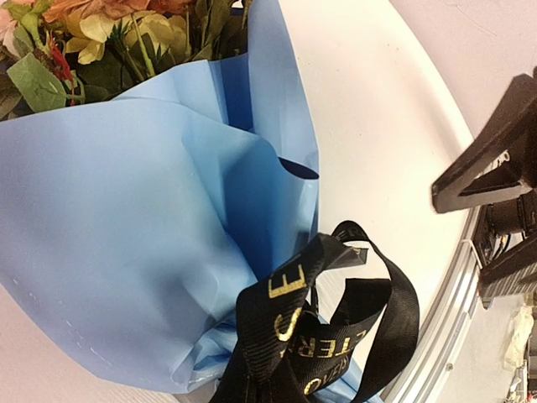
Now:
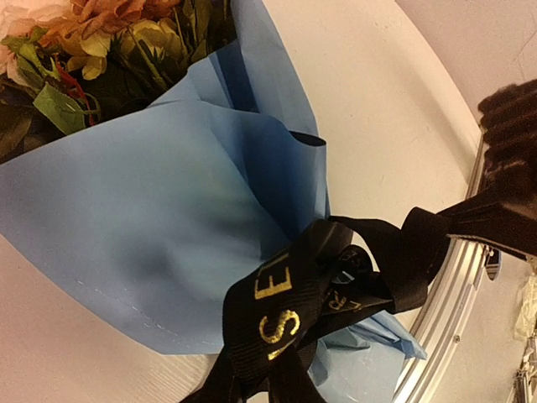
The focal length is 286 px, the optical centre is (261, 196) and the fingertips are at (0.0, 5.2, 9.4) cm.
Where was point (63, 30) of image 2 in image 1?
[65, 5]
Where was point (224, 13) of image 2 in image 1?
[242, 22]
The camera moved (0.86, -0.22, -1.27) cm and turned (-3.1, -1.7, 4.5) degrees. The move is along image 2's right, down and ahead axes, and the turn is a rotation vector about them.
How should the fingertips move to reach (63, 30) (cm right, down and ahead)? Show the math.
Match in image 1: (65, 5)
Lens distortion: too large to triangulate
Depth by eye ≈ 11.5 cm
Right of the camera ≈ -11.1 cm
Down from the camera ≈ -9.3 cm
Offset = (right, down, depth) - fingertips = (-11.1, -9.3, 11.5) - (0.0, 5.2, 9.4) = (-11.1, -14.5, 2.1) cm
Would closing now pinch that exact spot? no
